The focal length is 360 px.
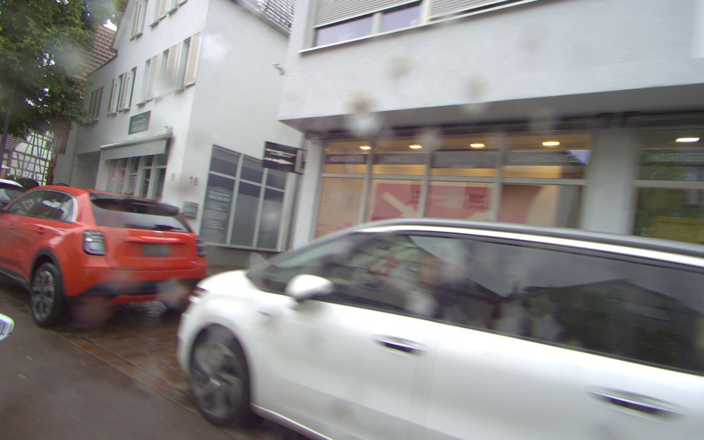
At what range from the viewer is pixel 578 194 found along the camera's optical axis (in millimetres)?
7280

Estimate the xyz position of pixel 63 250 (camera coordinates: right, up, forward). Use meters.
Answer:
(-3.08, -0.21, 3.84)

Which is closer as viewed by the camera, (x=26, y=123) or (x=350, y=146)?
(x=350, y=146)

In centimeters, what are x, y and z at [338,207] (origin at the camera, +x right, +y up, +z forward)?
(-33, 49, 806)

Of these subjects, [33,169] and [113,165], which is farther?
[33,169]

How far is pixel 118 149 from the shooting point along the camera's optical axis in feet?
40.2

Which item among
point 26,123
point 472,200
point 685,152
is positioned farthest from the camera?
point 26,123

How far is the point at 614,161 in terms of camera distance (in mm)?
4620

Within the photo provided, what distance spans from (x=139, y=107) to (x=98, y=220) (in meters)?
9.88

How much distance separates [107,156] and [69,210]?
10629 mm

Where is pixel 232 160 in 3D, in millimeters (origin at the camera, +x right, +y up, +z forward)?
(-3691, 2040, 10993)

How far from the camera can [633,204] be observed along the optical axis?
4.53m

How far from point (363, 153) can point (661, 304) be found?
6672 mm

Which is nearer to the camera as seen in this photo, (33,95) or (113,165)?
(33,95)

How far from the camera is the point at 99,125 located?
49.0ft

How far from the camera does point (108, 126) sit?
14.0 metres

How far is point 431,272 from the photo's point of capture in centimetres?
210

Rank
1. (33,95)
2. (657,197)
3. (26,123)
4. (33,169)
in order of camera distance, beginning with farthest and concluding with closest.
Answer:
(33,169), (26,123), (33,95), (657,197)

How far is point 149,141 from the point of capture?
10.5 m

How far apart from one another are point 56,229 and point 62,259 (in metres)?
0.45

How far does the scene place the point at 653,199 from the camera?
7289 mm

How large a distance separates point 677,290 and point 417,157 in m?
4.85

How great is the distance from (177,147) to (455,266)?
31.4 feet
